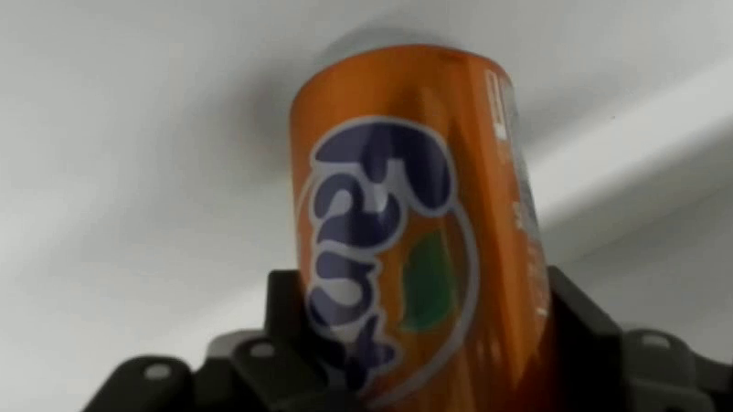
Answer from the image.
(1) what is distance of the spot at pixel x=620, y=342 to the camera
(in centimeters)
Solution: 12.9
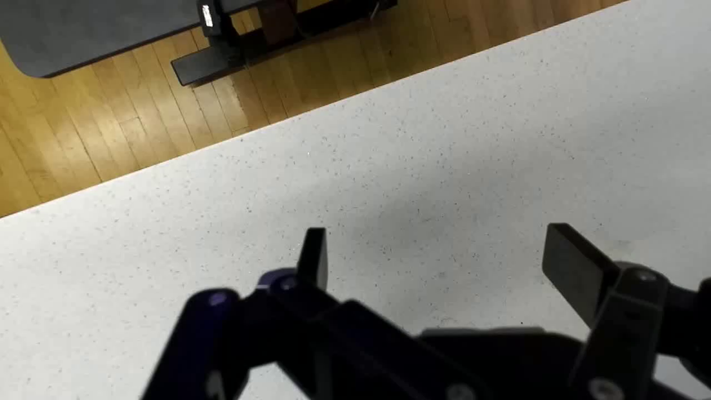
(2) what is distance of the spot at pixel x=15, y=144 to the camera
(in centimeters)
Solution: 116.9
